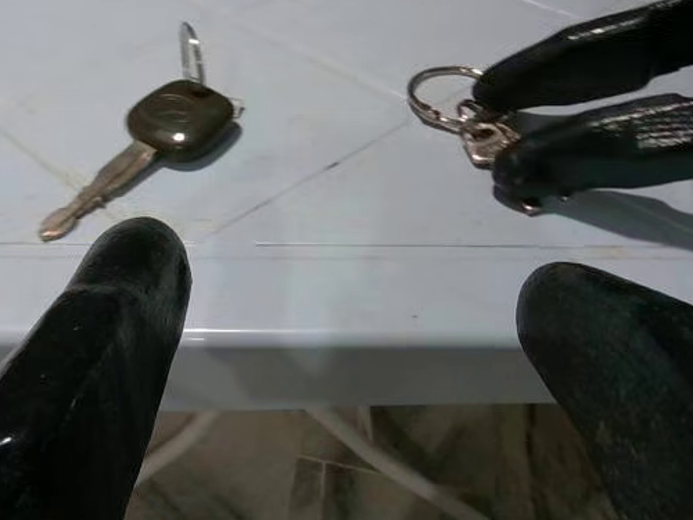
Operator: how far away is the point at <107, 334> from the camera in this shot
Answer in a sentence.
Robot: The camera's distance to the point at <107, 334> comes out to 6.5 cm.
Operator: Can you tell if the point at <135, 473> is more than 20 cm away from the camera? Return a boolean.
Robot: False
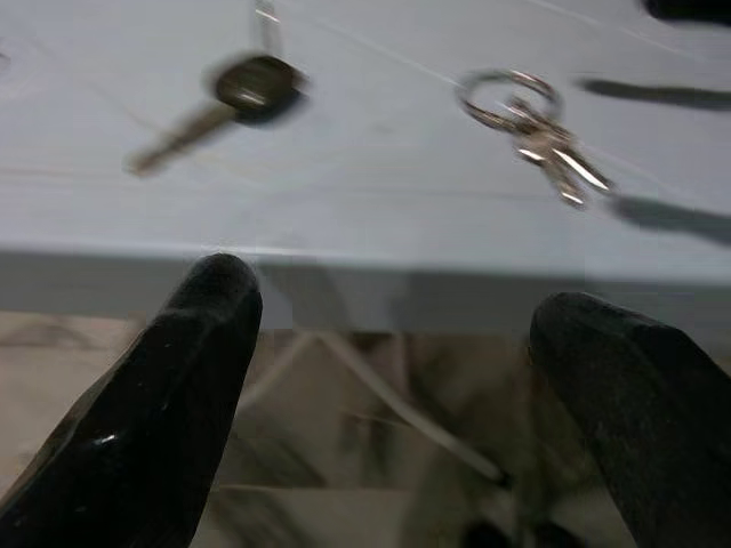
Operator: how far away is the point at <458, 98> from the camera in this shot
Answer in a sentence.
Robot: The camera's distance to the point at <458, 98> comes out to 20.1 cm.
Operator: Can you tell if the point at <536, 239> is more than 40 cm away from the camera? Return a boolean.
Robot: False
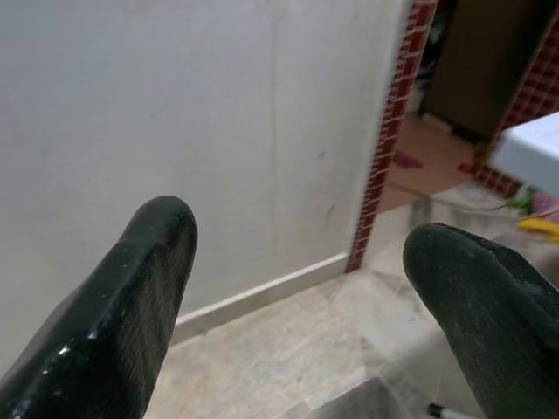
Operator: how far away is the point at <546, 304> from the camera in this shot
Answer in a sentence.
Robot: The camera's distance to the point at <546, 304> comes out to 6.2 cm.
Operator: Can you tell if the point at <265, 286> is more than 60 cm away from the camera? Return a boolean.
Robot: True
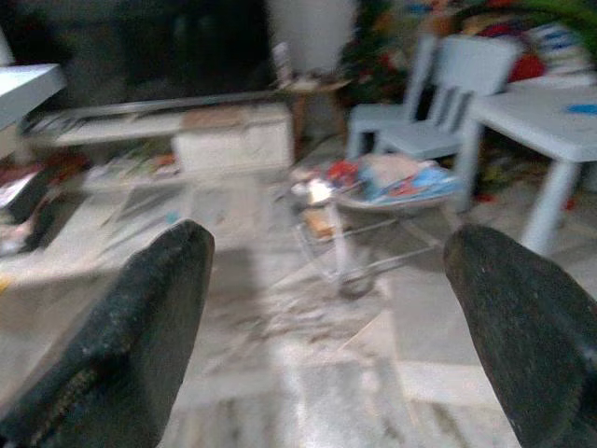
Operator: how far away is the point at <461, 400> from the camera in this shot
Answer in a sentence.
Robot: The camera's distance to the point at <461, 400> comes out to 89.4 cm.
Operator: Can you tell if the point at <412, 404> is more than 140 cm away from the camera? Return a boolean.
Robot: False
